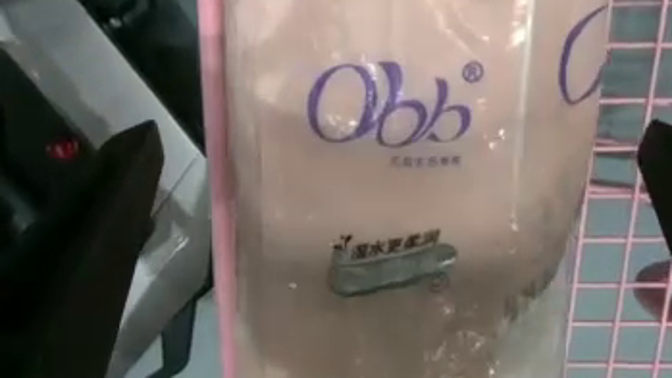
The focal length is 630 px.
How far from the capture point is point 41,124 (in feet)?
2.249

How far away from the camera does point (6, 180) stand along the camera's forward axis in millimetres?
723

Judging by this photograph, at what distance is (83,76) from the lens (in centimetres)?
65.2

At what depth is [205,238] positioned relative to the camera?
751mm

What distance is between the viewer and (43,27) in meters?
0.630

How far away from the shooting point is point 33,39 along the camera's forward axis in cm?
63.6

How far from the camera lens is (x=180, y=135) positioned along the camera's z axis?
27.31 inches

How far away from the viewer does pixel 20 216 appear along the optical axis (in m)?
0.736
